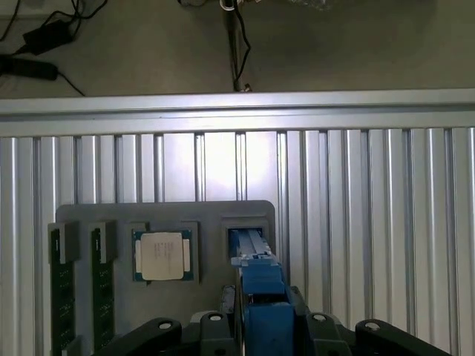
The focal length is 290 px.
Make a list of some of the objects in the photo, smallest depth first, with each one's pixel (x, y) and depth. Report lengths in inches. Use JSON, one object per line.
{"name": "green RAM module", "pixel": [102, 268], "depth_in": 9.9}
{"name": "green RAM module", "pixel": [63, 319], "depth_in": 10.0}
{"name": "gray plastic tray", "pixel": [136, 303], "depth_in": 10.6}
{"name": "black power adapter", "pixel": [47, 37], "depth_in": 43.9}

